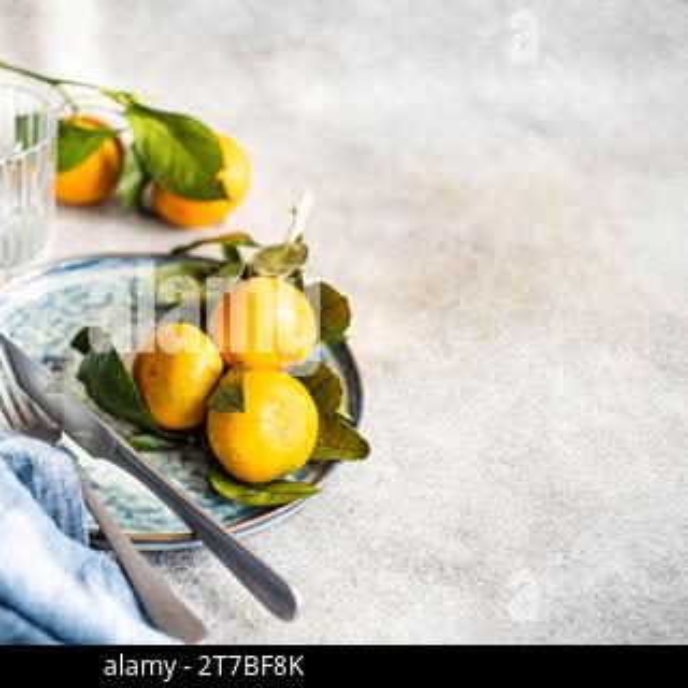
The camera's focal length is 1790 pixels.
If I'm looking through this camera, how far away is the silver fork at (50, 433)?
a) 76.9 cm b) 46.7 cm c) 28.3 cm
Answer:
a
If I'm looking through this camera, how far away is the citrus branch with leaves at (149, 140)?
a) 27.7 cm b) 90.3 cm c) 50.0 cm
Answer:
b
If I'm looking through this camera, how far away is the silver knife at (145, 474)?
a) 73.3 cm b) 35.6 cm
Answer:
a
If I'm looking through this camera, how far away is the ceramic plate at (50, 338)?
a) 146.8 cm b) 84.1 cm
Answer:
b
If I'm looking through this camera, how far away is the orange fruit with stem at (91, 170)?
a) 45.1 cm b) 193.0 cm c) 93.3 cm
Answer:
c
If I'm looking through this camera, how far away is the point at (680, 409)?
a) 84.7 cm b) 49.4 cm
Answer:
a
